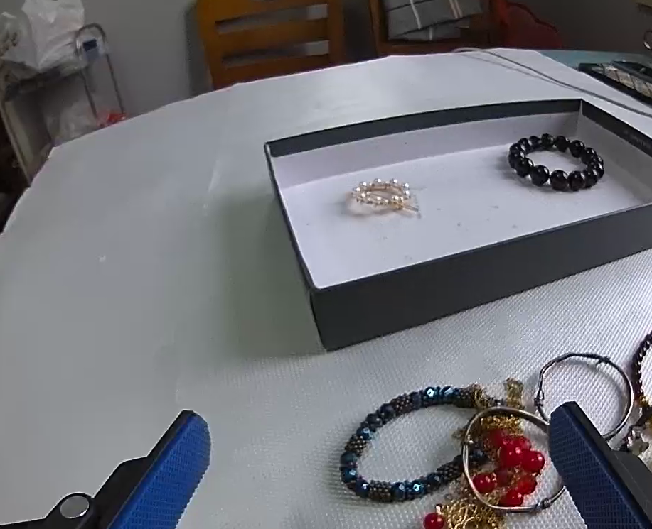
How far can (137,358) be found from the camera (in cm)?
22.3

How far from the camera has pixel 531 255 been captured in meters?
0.203

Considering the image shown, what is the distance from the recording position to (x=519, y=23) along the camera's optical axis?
106.3 cm

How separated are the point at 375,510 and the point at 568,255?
0.164m

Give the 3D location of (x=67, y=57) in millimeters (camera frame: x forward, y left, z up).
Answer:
(889, 676, 531)

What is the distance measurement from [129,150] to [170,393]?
0.369 m

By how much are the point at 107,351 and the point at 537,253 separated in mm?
244

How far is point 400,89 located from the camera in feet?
1.655

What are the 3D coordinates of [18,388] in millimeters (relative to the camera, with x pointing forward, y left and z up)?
(217, 195, -72)

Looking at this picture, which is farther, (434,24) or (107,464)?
(434,24)

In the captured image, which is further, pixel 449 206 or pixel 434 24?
pixel 434 24

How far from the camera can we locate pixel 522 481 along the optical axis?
13.9 centimetres

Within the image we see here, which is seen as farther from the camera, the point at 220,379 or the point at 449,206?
the point at 449,206

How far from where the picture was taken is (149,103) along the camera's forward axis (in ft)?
4.043

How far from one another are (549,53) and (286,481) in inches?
30.36

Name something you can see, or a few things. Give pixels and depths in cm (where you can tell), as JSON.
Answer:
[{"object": "table", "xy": [97, 392], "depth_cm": 20.8}, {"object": "tray", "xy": [523, 285], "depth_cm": 21.7}, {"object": "beaded bracelet", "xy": [557, 162]}]

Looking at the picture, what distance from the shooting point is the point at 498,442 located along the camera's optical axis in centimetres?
14.9

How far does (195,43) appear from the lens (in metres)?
1.171
